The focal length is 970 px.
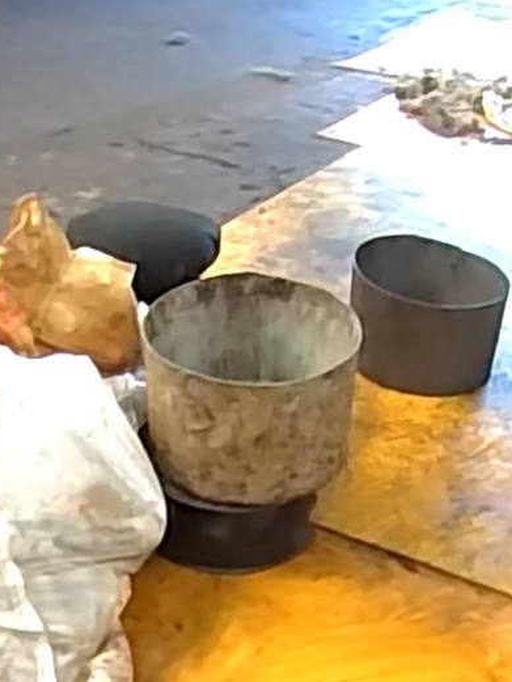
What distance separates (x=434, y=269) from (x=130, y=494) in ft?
2.69

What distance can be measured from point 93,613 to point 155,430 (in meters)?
0.25

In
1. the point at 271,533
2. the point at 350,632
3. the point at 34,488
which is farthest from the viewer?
the point at 271,533

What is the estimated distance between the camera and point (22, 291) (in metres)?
1.33

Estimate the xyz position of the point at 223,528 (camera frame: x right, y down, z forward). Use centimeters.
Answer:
(-4.5, 25.9, 138.8)

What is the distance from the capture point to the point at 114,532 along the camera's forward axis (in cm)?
117.6

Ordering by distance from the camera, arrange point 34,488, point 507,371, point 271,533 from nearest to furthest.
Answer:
point 34,488 → point 271,533 → point 507,371

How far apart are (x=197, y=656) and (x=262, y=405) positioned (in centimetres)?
30.6

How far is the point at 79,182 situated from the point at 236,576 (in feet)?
5.06

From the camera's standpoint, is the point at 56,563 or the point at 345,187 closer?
the point at 56,563

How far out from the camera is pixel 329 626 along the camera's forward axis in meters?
1.25

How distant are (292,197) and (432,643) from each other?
1.56 m

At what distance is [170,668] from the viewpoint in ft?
3.86

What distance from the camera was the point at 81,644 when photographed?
3.627 feet

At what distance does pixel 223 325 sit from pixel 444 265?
54.8 centimetres

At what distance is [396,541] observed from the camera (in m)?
1.38

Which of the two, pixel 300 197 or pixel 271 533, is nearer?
pixel 271 533

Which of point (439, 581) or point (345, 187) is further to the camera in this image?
point (345, 187)

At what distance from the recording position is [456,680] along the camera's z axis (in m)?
1.17

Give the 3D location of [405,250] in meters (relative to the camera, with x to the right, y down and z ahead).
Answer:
(0.291, -0.176, 1.875)

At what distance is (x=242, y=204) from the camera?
2.56 metres

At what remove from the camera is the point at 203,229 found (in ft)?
5.68

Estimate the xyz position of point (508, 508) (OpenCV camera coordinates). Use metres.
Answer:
(0.375, 0.247, 1.458)
